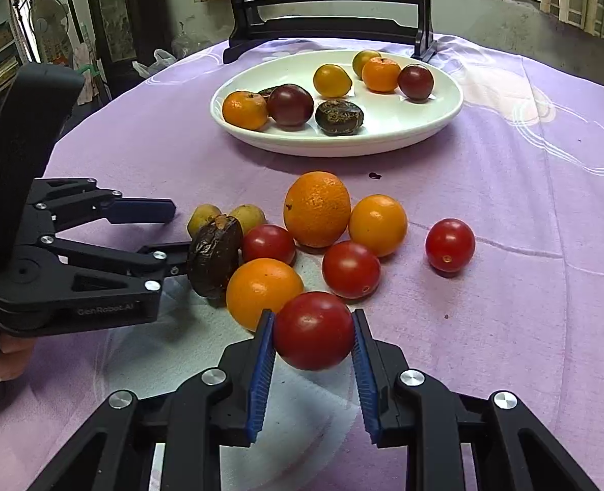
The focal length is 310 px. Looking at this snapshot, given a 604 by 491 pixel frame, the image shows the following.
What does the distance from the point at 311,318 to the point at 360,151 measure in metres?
0.150

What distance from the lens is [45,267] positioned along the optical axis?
0.326ft

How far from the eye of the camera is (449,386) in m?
0.126

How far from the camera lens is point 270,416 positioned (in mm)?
131

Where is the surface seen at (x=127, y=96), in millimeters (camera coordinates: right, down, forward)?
(-302, -252, 434)

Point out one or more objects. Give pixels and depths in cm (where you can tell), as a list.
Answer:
- red tomato (313,330): 10.1 cm
- dark brown fruit (214,257): 15.0 cm
- white oval plate (419,116)

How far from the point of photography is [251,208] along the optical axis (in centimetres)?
19.6

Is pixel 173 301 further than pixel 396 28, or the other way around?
pixel 396 28

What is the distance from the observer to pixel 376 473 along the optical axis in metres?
0.106

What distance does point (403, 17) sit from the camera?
2.693 ft

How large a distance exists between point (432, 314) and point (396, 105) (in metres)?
0.231

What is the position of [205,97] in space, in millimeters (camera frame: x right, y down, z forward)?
(-131, -196, 374)

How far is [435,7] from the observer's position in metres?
0.739

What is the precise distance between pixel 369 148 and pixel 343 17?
36.6cm

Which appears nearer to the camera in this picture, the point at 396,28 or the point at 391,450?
the point at 391,450

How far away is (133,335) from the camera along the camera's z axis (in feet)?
0.541

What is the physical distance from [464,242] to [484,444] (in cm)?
11.6
